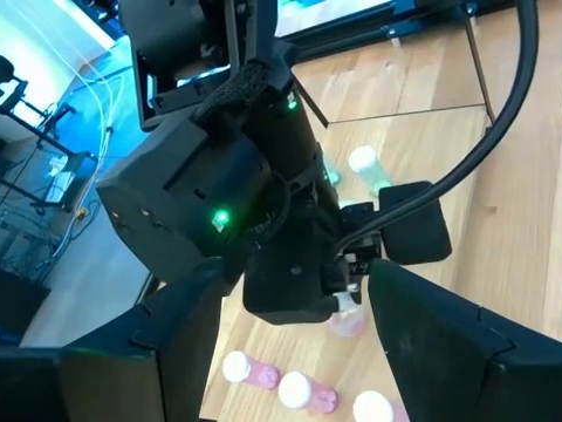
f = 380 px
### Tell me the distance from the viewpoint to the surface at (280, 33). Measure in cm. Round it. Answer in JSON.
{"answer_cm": 83}

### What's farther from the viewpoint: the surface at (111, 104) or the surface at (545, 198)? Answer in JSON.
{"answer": "surface at (111, 104)"}

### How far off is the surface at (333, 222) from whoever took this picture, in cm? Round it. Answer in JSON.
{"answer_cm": 25}

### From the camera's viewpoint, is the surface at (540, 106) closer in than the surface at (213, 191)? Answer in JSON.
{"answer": false}

